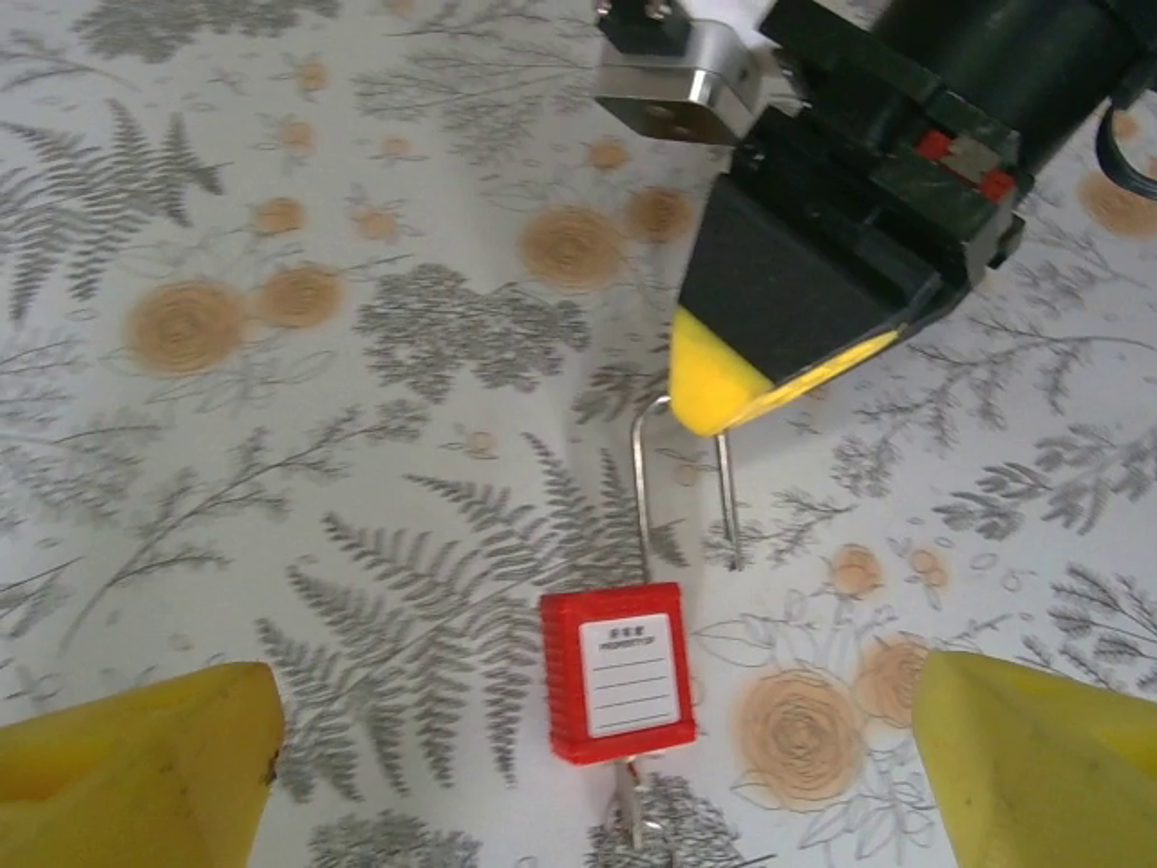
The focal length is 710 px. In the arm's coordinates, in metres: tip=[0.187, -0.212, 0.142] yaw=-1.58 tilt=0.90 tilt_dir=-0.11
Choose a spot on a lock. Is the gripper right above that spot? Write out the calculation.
Lock: pixel (615, 671)
Spot straight below the gripper: (546, 733)
Offset right in the image ≈ 0.018 m
Offset up in the image ≈ 0.015 m
Image right, in the arm's axes = (cos(yaw), sin(yaw)) = (cos(-1.58), sin(-1.58)) = (-0.009, -1.000)
Image up, in the arm's axes = (-sin(yaw), cos(yaw)) = (1.000, -0.009)
Move = offset right · image right + offset up · image up = 0.018 · (-0.009, -1.000) + 0.015 · (1.000, -0.009) = (0.015, -0.018) m
Target = tip + move = (0.187, -0.212) + (0.015, -0.018) = (0.202, -0.230) m
Distance to move = √(0.015² + (-0.018)²) = 0.023 m
Lined up (within 0.02 m)? 0.023 ≥ 0.02, so no
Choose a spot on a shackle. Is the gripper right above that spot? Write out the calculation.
Shackle: pixel (642, 498)
Spot straight below the gripper: (546, 733)
Offset right in the image ≈ 0.032 m
Offset up in the image ≈ 0.075 m
Image right, in the arm's axes = (cos(yaw), sin(yaw)) = (cos(-1.58), sin(-1.58)) = (-0.009, -1.000)
Image up, in the arm's axes = (-sin(yaw), cos(yaw)) = (1.000, -0.009)
Move = offset right · image right + offset up · image up = 0.032 · (-0.009, -1.000) + 0.075 · (1.000, -0.009) = (0.075, -0.033) m
Target = tip + move = (0.187, -0.212) + (0.075, -0.033) = (0.262, -0.245) m
Distance to move = √(0.075² + (-0.033)²) = 0.082 m
Lined up (within 0.02 m)? 0.082 ≥ 0.02, so no
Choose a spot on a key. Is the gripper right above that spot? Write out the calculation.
Key: pixel (631, 803)
Spot straight below the gripper: (546, 733)
Offset right in the image ≈ 0.026 m
Offset up in the image ≈ -0.019 m
Image right, in the arm's axes = (cos(yaw), sin(yaw)) = (cos(-1.58), sin(-1.58)) = (-0.009, -1.000)
Image up, in the arm's axes = (-sin(yaw), cos(yaw)) = (1.000, -0.009)
Move = offset right · image right + offset up · image up = 0.026 · (-0.009, -1.000) + (-0.019) · (1.000, -0.009) = (-0.019, -0.026) m
Target = tip + move = (0.187, -0.212) + (-0.019, -0.026) = (0.168, -0.238) m
Distance to move = √((-0.019)² + (-0.026)²) = 0.032 m
Lined up (within 0.02 m)? 0.032 ≥ 0.02, so no
